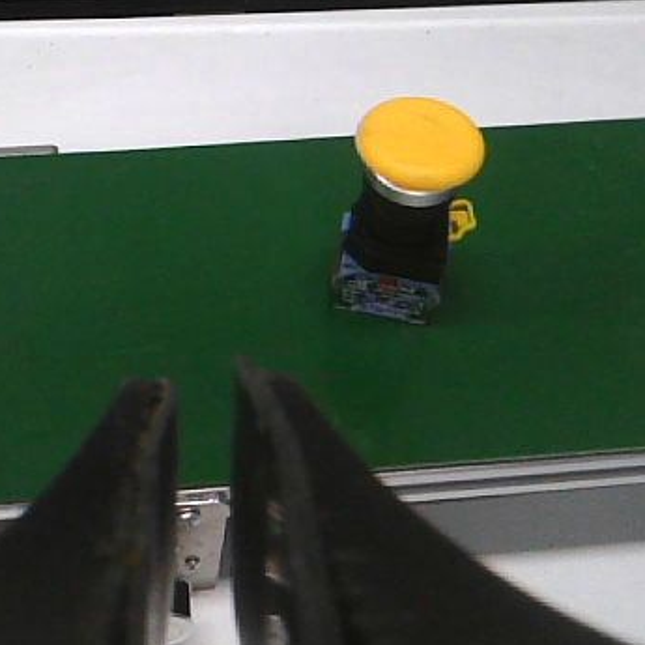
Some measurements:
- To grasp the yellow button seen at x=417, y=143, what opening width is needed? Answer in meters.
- 0.038 meters.
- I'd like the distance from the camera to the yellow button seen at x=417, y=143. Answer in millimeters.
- 279 millimeters.
